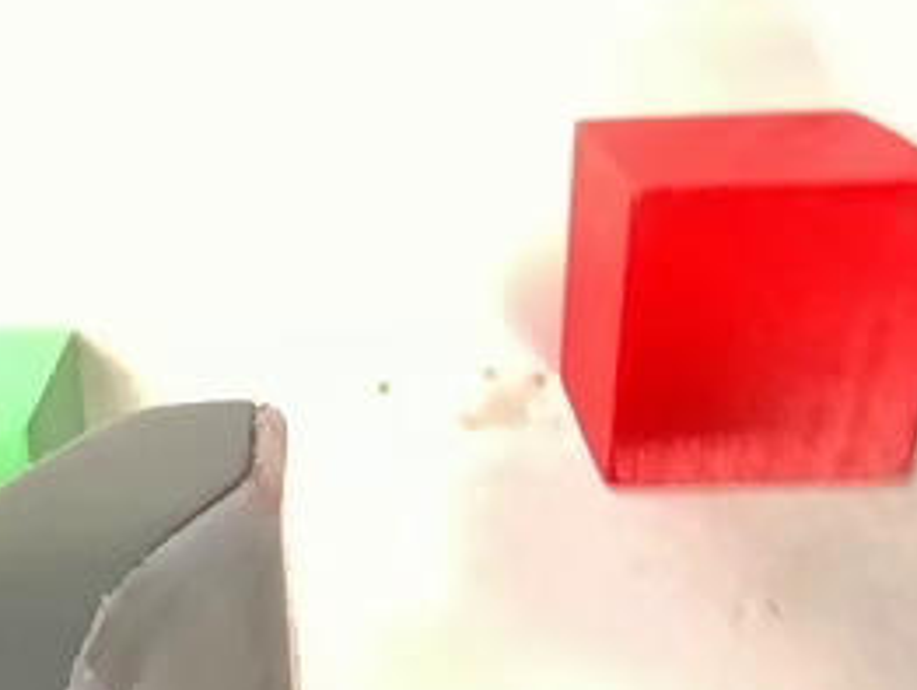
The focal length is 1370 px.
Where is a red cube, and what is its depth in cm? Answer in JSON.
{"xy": [757, 260], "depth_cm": 16.5}
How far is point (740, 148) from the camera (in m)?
0.176
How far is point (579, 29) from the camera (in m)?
0.191
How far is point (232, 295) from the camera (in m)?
0.211
